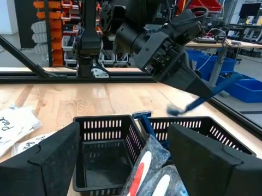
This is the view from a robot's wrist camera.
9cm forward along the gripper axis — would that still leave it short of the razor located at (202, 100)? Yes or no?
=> Yes.
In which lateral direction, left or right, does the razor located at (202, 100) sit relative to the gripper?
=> Right.
